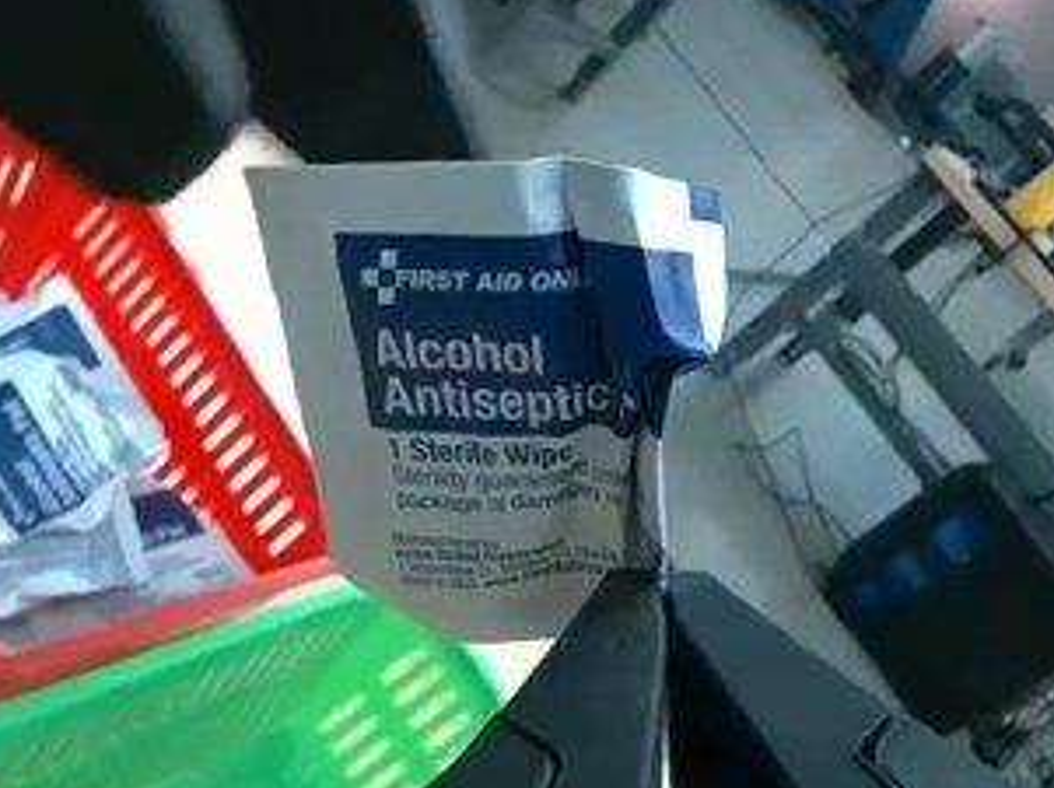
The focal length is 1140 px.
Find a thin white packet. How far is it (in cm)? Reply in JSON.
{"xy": [33, 450], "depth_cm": 27.7}
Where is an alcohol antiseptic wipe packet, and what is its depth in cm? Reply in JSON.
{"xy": [498, 288], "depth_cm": 9.7}
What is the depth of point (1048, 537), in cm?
251.2
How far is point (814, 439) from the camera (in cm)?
321.1
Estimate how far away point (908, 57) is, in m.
4.554
